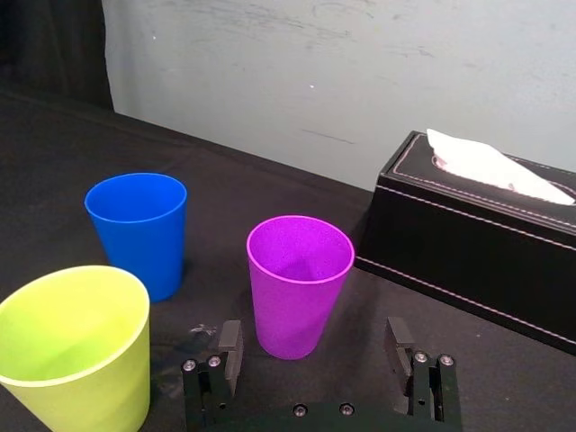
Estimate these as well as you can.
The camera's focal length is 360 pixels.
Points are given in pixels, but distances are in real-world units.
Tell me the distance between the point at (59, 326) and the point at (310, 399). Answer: 0.147 meters.
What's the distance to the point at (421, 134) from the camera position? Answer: 0.360 meters.
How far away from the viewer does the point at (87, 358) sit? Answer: 0.196 meters.
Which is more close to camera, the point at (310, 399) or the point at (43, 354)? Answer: The point at (43, 354).
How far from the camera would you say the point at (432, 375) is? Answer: 0.149 meters.
